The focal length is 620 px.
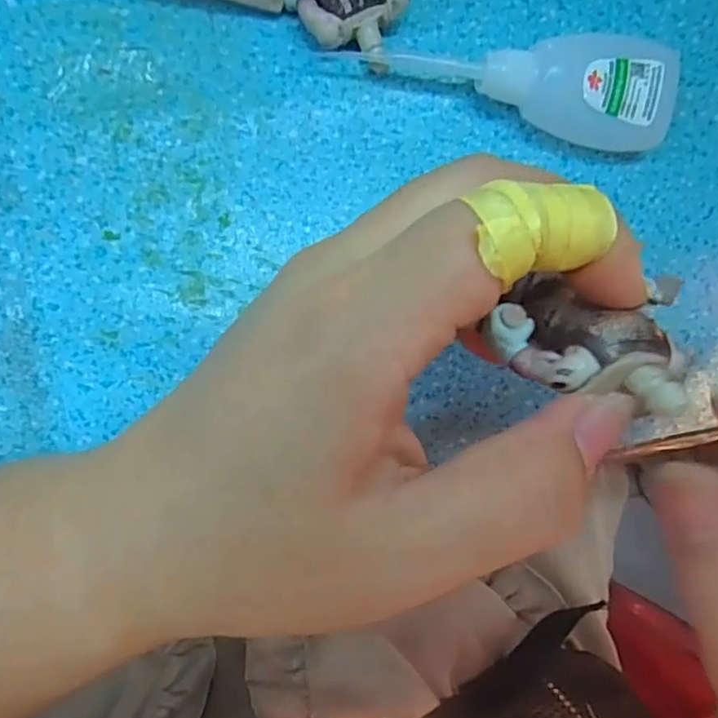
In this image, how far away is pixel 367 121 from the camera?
0.211 meters

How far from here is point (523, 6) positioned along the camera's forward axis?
8.64 inches

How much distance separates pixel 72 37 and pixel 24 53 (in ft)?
0.051

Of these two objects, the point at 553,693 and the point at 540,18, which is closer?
the point at 540,18

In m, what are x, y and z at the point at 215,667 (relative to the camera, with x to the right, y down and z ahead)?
(-0.080, 0.171, 0.348)

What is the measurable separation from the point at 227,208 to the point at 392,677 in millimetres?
250

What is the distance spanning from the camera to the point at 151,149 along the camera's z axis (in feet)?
0.658

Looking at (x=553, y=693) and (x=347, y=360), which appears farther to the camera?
(x=553, y=693)

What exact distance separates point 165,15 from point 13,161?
0.067m

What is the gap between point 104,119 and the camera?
7.80 inches

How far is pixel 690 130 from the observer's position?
228mm

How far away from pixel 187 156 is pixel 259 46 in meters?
0.044

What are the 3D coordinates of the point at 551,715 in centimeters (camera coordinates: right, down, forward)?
(9.7, 17.9, 31.3)

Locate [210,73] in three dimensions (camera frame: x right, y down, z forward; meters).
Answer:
(-0.049, -0.094, 0.204)

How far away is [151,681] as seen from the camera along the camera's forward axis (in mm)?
322

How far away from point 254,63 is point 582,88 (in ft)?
0.354

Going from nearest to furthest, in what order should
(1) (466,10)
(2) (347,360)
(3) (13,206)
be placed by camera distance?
1. (2) (347,360)
2. (3) (13,206)
3. (1) (466,10)

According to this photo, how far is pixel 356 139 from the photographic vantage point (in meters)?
0.211

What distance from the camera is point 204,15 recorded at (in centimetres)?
20.4

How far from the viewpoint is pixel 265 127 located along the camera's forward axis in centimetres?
20.6

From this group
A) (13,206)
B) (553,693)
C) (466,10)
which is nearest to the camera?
(13,206)

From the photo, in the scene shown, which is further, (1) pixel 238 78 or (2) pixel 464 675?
(2) pixel 464 675

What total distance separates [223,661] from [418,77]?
311 mm
